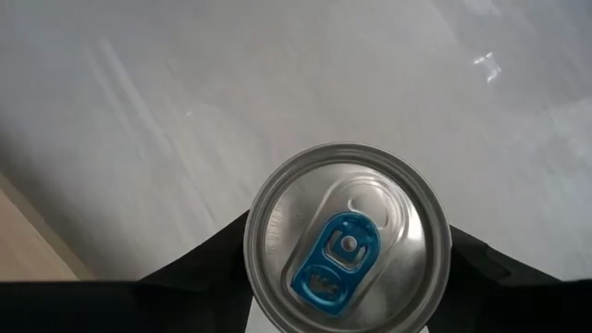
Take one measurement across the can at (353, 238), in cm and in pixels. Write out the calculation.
Real size ≈ 5.1 cm
Endpoints: (244, 238), (450, 238)
Size in the image = 450 - 244 = 206 px
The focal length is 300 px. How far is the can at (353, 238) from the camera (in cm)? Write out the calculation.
Distance from the camera = focal length * real size / size in the image = 300 * 5.1 / 206 = 7.4 cm
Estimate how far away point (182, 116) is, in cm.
23.7
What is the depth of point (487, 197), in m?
0.205
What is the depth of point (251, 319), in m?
0.200
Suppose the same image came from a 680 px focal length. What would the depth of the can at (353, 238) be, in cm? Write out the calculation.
Distance from the camera = focal length * real size / size in the image = 680 * 5.1 / 206 = 16.8 cm
